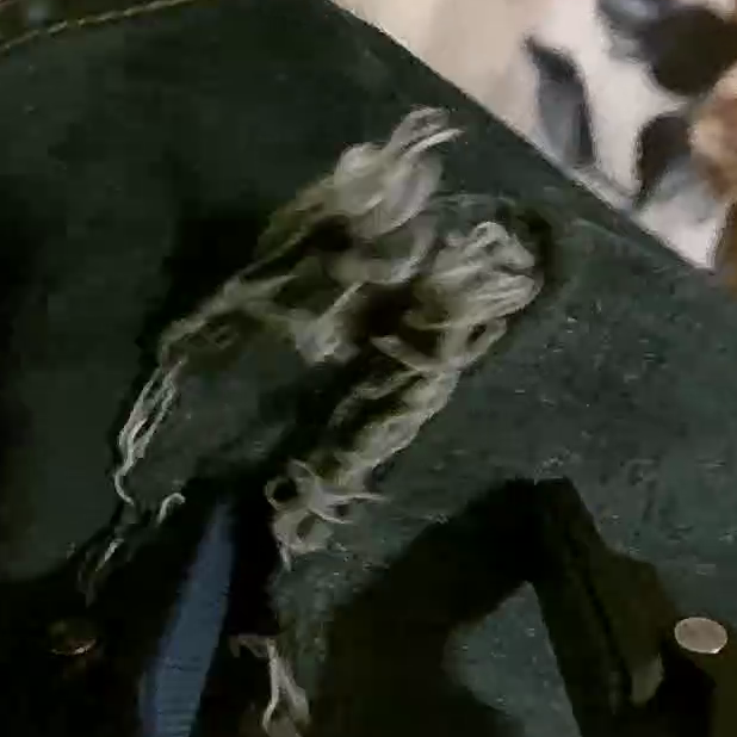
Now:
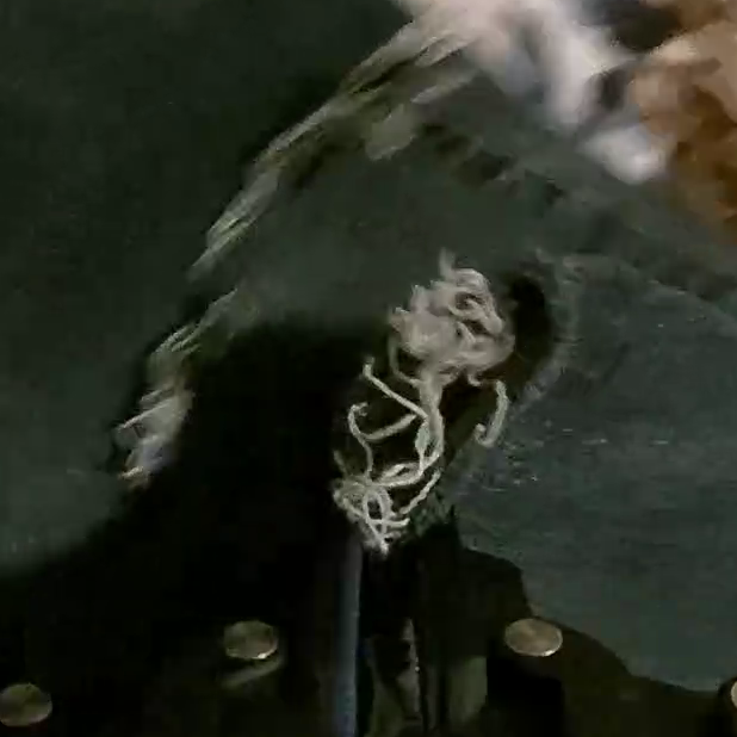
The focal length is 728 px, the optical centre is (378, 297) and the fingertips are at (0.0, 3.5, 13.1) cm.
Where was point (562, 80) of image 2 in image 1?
[610, 133]
